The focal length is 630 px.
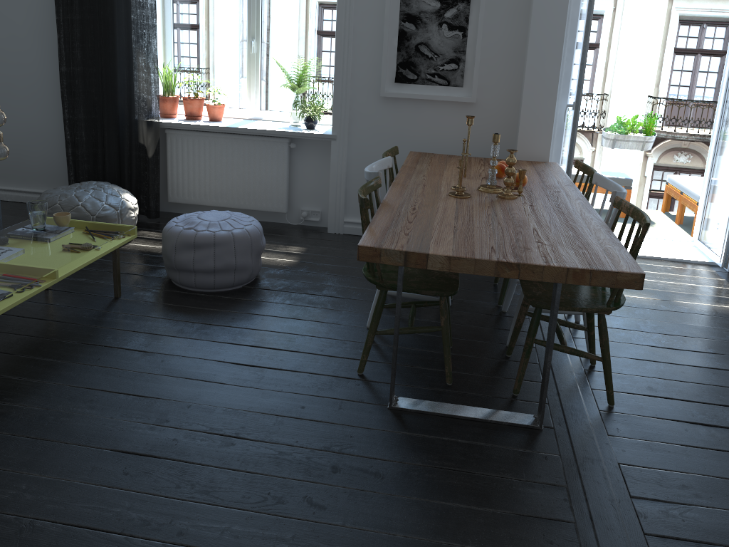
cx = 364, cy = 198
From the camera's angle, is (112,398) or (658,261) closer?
(112,398)

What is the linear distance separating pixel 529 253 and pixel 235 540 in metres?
1.37

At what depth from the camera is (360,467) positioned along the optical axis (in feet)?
7.22

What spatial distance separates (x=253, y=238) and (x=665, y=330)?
2.37 metres

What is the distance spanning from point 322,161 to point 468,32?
146cm

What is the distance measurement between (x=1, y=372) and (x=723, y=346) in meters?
3.48

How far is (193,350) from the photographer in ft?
9.69

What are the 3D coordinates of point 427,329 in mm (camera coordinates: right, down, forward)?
(277, 573, 2751)

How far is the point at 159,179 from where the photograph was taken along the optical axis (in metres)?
4.90

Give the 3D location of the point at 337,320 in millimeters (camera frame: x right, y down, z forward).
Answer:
(-147, 649, 3353)

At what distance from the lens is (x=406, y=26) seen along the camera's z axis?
4.45 metres

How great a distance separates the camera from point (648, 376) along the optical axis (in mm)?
2932

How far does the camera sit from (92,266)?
3.92 metres

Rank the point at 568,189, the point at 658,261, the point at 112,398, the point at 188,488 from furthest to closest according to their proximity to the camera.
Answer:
the point at 658,261
the point at 568,189
the point at 112,398
the point at 188,488

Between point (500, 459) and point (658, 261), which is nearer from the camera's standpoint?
point (500, 459)

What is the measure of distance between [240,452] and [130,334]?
1120mm

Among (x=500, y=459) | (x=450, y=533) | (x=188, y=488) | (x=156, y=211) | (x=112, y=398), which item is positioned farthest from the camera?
(x=156, y=211)

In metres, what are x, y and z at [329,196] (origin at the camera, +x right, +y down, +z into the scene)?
(-0.26, -0.02, 4.80)

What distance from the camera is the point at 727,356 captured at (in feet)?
10.4

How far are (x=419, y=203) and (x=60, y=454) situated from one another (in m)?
1.78

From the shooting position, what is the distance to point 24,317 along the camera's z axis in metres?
3.19

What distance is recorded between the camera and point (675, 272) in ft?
14.4

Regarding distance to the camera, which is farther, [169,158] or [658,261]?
[169,158]
